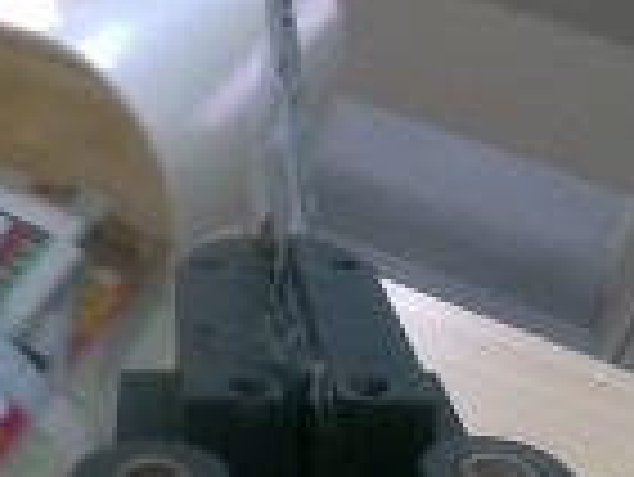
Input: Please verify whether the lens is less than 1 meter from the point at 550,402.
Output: Yes.
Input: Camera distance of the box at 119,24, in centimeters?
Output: 21.1 centimeters.
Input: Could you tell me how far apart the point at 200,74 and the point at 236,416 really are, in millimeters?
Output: 156 millimeters.
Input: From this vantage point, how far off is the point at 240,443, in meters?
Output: 0.079 meters.
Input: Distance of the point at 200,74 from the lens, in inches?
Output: 8.8 inches.
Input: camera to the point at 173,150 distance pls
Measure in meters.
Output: 0.202 meters.
